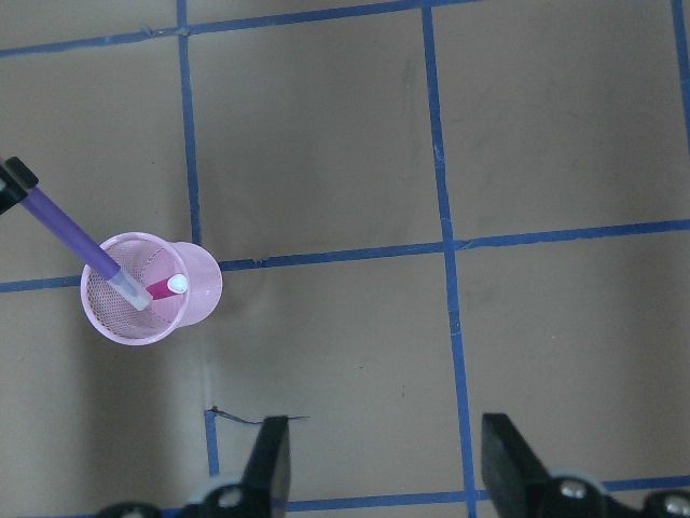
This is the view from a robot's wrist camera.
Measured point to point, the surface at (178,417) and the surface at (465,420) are 28 centimeters apart.
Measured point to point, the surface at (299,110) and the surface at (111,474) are 41 centimeters apart.
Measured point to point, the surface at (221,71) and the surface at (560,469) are 51 centimeters apart.
